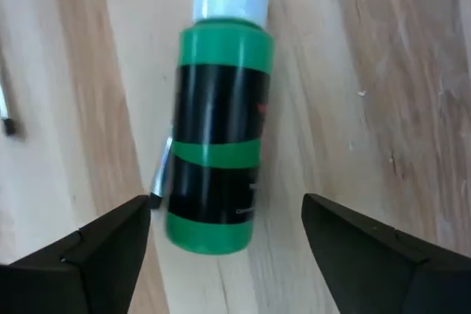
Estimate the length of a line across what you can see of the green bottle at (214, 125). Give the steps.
Physical size ~ 3.1 cm
Endpoints: (174, 122), (261, 129)
Size in pixels = sqrt((261 - 174)**2 + (129 - 122)**2) = 87 px
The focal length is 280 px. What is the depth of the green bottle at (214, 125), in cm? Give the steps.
Distance from the camera = focal length * physical size / size in pixels = 280 * 3.1 / 87 = 10.0 cm
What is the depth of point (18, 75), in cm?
14.8
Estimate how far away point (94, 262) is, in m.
0.06
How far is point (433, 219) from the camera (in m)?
0.10
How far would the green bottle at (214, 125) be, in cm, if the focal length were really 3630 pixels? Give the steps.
Distance from the camera = focal length * physical size / size in pixels = 3630 * 3.1 / 87 = 129.3 cm
